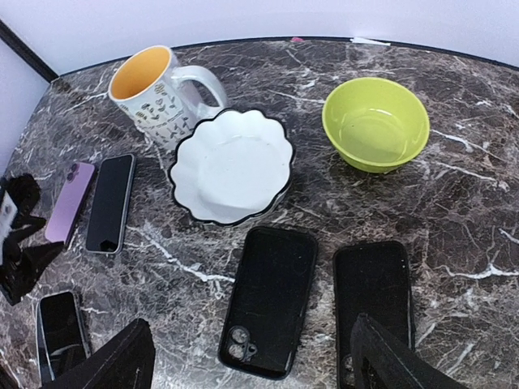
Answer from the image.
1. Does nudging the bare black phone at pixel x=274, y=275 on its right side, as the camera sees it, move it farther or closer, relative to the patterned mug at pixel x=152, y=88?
closer
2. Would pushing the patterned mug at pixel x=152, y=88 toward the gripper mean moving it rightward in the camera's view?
yes
